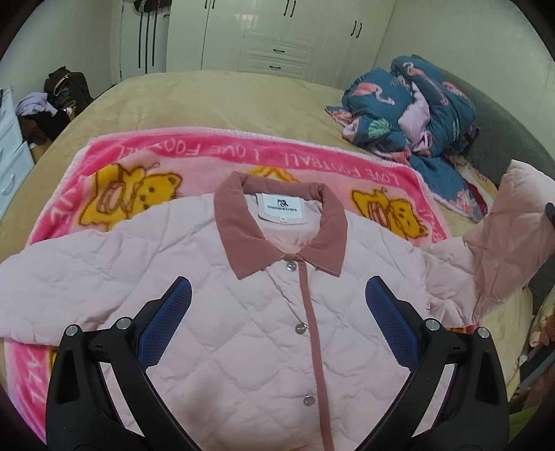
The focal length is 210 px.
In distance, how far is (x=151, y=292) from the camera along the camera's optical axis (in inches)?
9.00

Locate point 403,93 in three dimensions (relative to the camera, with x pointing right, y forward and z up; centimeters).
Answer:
(56.8, 71.3, 57.5)

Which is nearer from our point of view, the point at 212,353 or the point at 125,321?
the point at 125,321

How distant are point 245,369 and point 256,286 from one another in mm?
113

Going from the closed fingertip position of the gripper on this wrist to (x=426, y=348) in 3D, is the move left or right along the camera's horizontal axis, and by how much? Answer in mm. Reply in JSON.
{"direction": "right", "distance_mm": 53}

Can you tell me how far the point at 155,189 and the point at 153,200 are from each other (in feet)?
0.094

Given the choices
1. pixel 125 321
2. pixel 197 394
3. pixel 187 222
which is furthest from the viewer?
pixel 187 222

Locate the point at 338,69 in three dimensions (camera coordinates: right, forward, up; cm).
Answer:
(72.5, 201.0, 181.4)

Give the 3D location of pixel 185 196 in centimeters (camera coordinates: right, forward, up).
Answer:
(-17.5, 37.9, 4.6)

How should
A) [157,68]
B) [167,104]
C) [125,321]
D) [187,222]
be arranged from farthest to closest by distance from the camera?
[157,68] → [167,104] → [187,222] → [125,321]

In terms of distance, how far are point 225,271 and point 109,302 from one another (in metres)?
0.172

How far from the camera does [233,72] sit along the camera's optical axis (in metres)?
1.128

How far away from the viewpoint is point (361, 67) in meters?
1.989

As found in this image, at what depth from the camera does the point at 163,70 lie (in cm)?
201.0

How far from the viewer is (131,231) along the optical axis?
27.1cm

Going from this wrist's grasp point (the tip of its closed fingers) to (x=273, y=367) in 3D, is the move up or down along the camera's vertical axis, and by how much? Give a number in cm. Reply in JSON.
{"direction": "down", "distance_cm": 14.1}

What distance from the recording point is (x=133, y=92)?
72.7cm

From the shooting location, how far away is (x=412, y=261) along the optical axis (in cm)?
34.9

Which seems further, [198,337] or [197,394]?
[198,337]

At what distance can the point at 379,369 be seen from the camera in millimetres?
220

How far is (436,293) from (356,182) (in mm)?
336

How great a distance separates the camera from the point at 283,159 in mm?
517

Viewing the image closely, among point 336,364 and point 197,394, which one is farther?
point 336,364

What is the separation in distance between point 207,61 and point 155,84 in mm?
1296

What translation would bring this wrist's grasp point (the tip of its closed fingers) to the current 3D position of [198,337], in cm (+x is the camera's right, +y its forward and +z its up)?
(-9.5, 8.6, -10.5)

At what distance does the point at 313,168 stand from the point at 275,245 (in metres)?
0.267

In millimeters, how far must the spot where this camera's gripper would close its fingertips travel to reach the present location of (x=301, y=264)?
189
